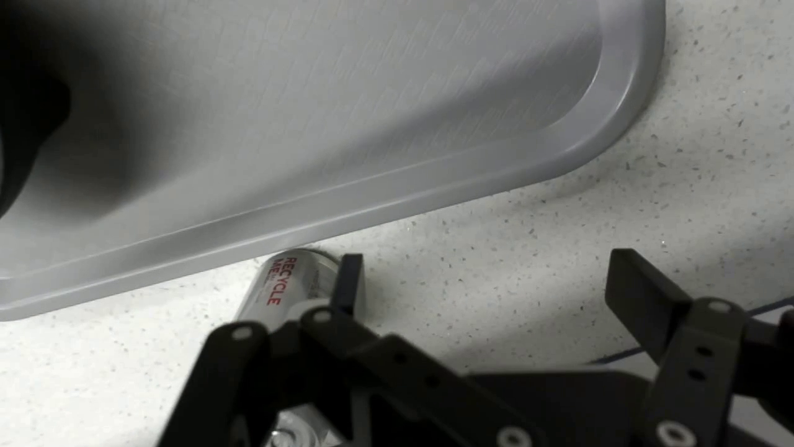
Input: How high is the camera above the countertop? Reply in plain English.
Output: It's 221 mm up.
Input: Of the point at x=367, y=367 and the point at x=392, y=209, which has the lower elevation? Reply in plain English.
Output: The point at x=392, y=209 is lower.
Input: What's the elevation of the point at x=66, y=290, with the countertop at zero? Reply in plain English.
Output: Its height is 15 mm.
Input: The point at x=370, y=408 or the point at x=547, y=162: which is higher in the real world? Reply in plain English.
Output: The point at x=370, y=408 is higher.
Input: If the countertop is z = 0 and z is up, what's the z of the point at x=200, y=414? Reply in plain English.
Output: Its height is 166 mm.
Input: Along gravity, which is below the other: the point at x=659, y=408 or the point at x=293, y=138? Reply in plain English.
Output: The point at x=293, y=138 is lower.
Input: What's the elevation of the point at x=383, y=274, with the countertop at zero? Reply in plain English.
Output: Its height is 0 mm.
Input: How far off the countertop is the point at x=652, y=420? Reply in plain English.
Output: It's 174 mm up.
